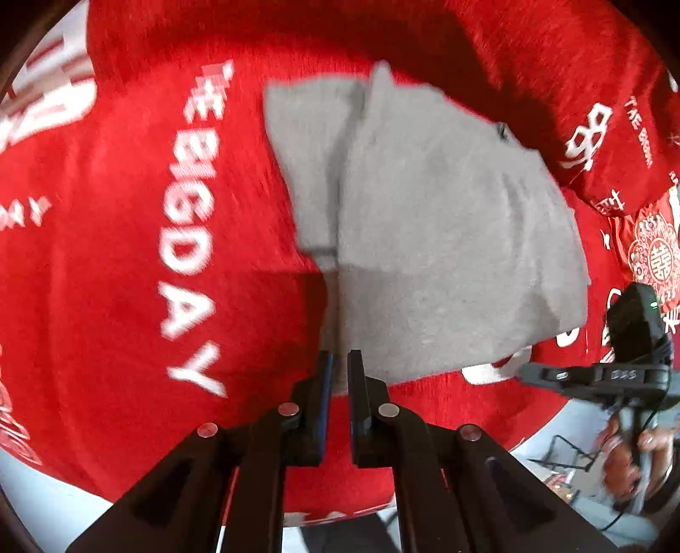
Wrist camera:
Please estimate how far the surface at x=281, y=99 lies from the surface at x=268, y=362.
215 mm
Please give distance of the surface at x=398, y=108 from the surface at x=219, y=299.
234 mm
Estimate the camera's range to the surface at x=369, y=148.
189 mm
